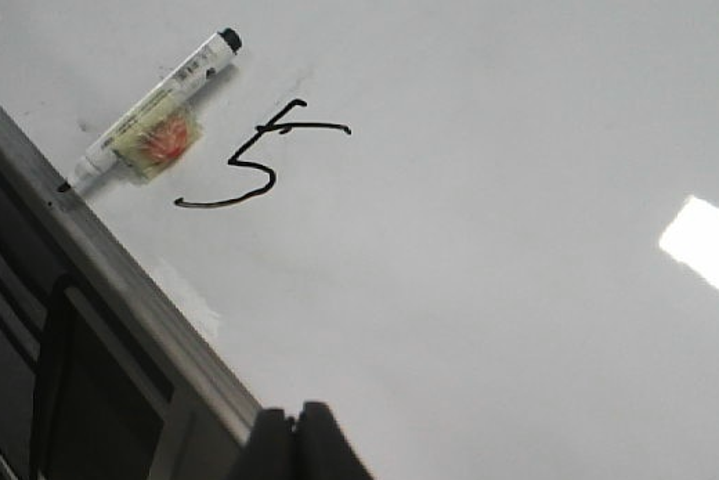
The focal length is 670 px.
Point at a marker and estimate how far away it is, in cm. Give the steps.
Position in the image: (210, 58)
Edge pixels: (66, 190), (235, 33)
Size in the image = √((235 - 66)² + (190 - 33)²) = 231 px
Actual size ≈ 13.7 cm
Distance from the camera = focal length · actual size / size in the image = 670 · 13.7 / 231 = 39.7 cm
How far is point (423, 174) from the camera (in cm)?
33.6
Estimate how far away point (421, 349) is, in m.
0.305
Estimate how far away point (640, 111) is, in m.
0.311
